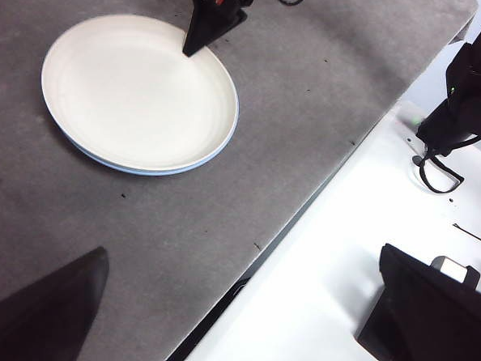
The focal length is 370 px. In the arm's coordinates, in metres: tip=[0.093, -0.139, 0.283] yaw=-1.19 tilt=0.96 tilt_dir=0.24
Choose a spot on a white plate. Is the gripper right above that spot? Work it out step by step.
White plate: at (146, 109)
Where the gripper would land: (190, 357)
Error right in the image ≈ -0.077 m
Error up in the image ≈ 0.263 m
Image right, in the arm's axes = (cos(yaw), sin(yaw)) = (cos(-1.19), sin(-1.19)) = (0.372, -0.928)
Image up, in the arm's axes = (-sin(yaw), cos(yaw)) = (0.928, 0.372)
Move = error right × image right + error up × image up = -0.077 × (0.372, -0.928) + 0.263 × (0.928, 0.372) = (0.215, 0.169) m
New position = tip + move = (0.093, -0.139) + (0.215, 0.169) = (0.308, 0.030) m
Length of the move = √(0.215² + 0.169²) = 0.273 m
Lined up (within 0.02 m)? 0.273 ≥ 0.02, so no
